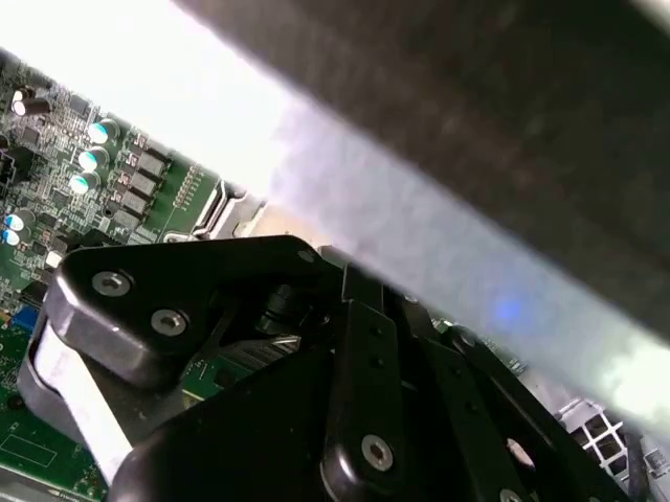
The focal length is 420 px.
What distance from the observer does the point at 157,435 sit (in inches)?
2.19

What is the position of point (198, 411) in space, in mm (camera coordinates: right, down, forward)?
(-20, 24, 61)

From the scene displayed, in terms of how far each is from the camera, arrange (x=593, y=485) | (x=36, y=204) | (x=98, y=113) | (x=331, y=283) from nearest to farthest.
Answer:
(x=593, y=485)
(x=331, y=283)
(x=98, y=113)
(x=36, y=204)

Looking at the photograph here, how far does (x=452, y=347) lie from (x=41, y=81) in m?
0.188

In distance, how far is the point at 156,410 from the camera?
0.066 meters

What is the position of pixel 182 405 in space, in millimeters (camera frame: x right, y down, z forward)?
(-25, 26, 70)

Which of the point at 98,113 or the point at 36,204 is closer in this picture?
the point at 98,113

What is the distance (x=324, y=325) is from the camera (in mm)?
100

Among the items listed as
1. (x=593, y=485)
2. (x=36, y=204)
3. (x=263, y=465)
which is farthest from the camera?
(x=36, y=204)

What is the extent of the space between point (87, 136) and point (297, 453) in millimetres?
175

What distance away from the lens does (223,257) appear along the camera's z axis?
0.094 metres

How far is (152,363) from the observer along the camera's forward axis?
0.218 feet

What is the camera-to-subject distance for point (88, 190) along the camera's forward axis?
19.2 centimetres

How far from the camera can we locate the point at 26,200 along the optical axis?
19.6 centimetres

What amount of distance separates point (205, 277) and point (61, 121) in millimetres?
142

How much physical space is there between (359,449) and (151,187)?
166 millimetres

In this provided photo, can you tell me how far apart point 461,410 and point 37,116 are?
0.658 feet

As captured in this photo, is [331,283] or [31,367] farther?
[331,283]

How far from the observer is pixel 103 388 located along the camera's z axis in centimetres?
6.5

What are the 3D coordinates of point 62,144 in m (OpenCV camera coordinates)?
(-0.120, -0.047, 0.182)

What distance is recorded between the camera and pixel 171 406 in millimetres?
68

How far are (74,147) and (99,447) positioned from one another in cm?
16.2

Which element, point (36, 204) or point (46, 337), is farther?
point (36, 204)
